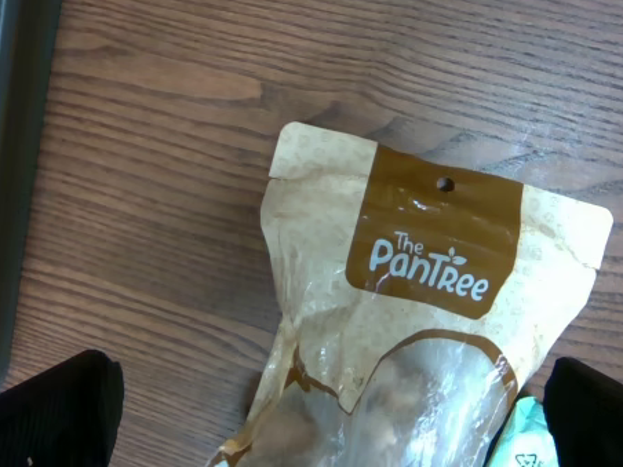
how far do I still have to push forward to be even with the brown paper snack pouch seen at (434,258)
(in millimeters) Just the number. 88
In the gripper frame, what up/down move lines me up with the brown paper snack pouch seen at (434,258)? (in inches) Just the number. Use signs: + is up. -0.9
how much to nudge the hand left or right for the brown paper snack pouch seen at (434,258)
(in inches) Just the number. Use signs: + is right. 1.7
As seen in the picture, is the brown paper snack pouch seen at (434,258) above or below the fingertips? above
